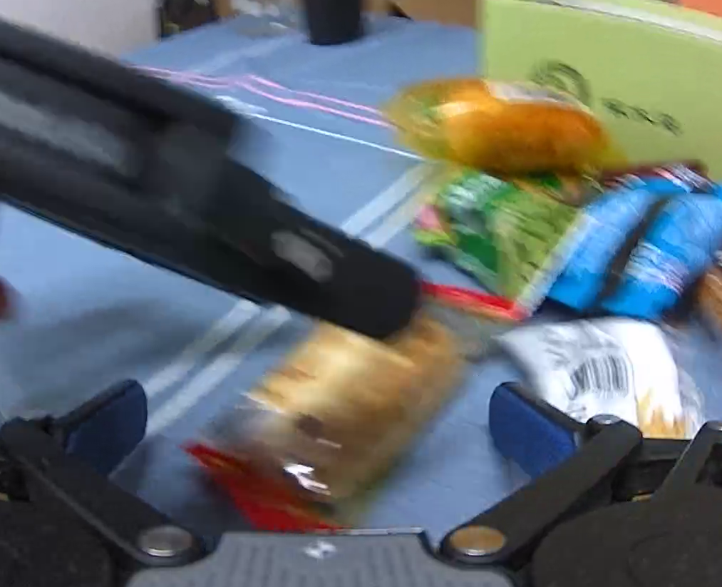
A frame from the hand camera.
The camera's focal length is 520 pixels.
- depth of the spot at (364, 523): 14 centimeters
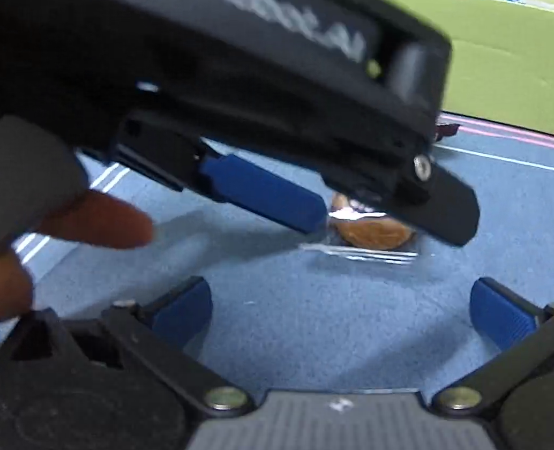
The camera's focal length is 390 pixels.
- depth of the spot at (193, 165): 15 centimeters
